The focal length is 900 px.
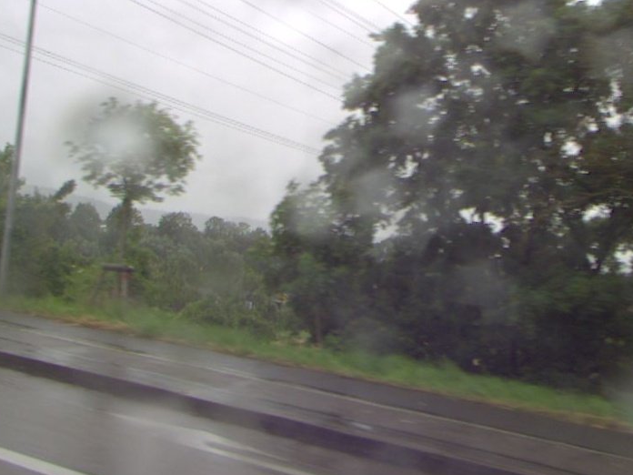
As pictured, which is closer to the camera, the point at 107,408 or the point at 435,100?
the point at 107,408

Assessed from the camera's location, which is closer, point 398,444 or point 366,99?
point 398,444

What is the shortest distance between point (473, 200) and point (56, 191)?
35.9ft

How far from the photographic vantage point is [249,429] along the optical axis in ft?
29.1

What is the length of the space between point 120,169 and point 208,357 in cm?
423

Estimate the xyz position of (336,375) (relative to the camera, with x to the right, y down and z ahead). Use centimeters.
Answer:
(27, 180, 1207)

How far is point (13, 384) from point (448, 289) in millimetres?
12618

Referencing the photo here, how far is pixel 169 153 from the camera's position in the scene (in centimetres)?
1557

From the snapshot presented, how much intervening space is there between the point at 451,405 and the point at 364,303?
8.26m

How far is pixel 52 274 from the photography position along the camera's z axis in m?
22.6

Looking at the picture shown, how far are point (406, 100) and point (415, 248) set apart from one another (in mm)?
3499

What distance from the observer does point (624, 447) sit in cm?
930

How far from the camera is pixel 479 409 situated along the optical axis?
1099cm

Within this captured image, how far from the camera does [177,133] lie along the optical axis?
15.2m

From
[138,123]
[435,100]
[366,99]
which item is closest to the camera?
[138,123]

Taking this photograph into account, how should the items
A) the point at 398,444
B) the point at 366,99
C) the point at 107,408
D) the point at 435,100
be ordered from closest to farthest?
the point at 398,444 → the point at 107,408 → the point at 435,100 → the point at 366,99

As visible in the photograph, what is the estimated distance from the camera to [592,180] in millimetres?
15009

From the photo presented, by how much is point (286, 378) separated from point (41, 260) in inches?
521

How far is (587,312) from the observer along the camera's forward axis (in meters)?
13.8

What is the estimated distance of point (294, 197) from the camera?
58.5ft

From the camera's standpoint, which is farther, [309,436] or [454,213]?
[454,213]

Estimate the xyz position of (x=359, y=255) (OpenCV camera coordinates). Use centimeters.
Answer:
(83, 33, 1728)

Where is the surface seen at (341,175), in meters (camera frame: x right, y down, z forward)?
(0.52, -1.24, 18.75)
